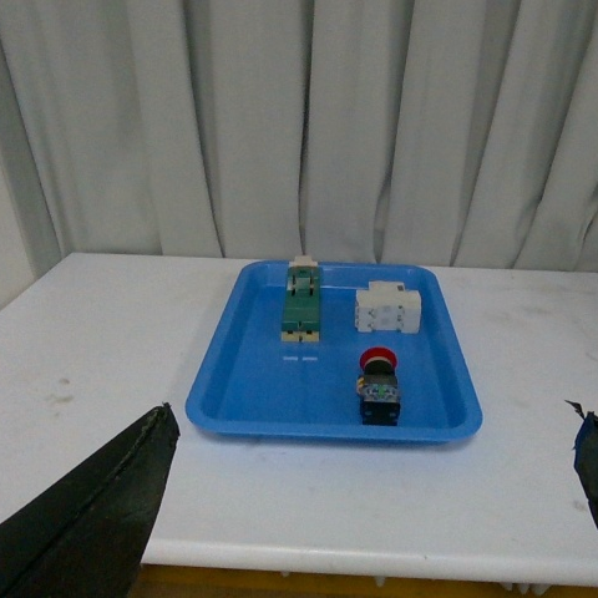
Along the direction of approach, how far does the blue tray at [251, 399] lie ahead of the tips? In cm, please. 30.2cm in the pointing direction.
What's the horizontal offset of the blue tray from the tool tip in this view? In cm, please. 8.1cm to the left to line up with the blue tray.
To get my fingers lined up with the button, which way and how far do I move sideways? In cm, please. Roughly 4.1cm to the right.
Determine if the end effector, advanced 70cm along its pointing direction, would still be short of the button. no
